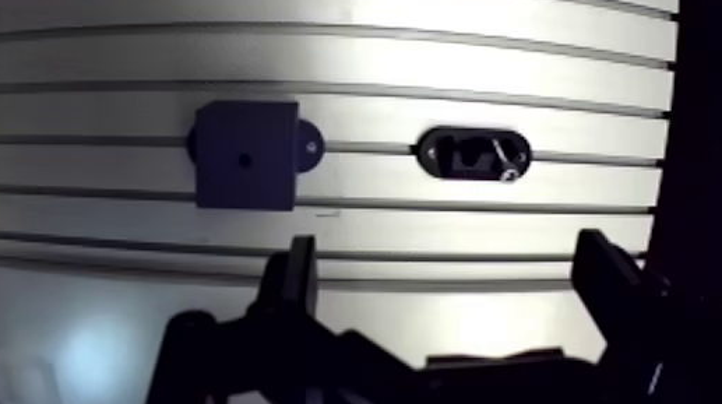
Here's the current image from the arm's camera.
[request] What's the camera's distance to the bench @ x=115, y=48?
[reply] 422 mm
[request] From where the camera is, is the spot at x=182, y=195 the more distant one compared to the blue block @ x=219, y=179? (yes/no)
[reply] yes
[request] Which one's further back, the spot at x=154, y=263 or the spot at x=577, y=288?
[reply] the spot at x=154, y=263
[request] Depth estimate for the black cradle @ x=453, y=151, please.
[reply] 447 mm
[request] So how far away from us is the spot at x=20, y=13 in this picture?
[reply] 403 mm
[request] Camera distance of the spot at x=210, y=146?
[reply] 384 mm
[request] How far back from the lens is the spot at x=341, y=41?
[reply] 435 mm
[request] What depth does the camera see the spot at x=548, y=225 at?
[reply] 494 mm
